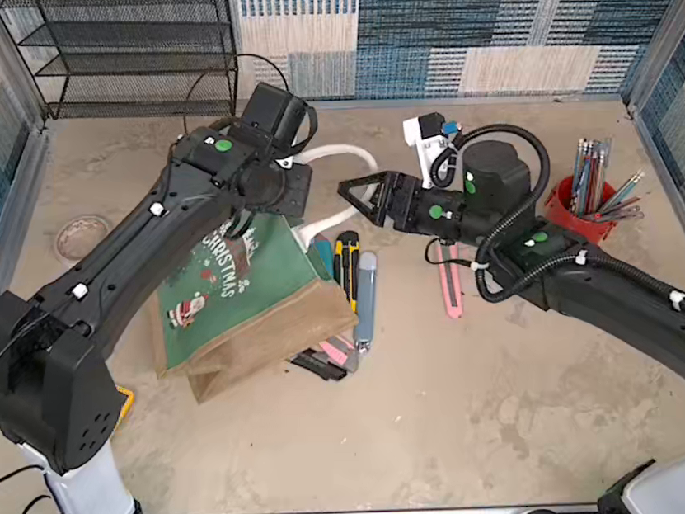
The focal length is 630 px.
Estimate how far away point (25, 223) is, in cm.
108.3
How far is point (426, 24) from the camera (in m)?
1.14
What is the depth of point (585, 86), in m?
1.26
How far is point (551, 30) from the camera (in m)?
1.16
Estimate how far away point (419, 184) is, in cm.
72.8
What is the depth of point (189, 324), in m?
0.84
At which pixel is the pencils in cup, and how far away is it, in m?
(590, 157), 0.948 m
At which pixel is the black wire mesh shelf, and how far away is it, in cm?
(94, 21), 112.5 cm
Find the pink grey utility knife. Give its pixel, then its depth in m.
(349, 357), 0.899 m
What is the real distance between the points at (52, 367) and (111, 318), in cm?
5.3
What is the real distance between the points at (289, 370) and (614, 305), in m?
0.49
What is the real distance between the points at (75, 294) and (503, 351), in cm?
65.6
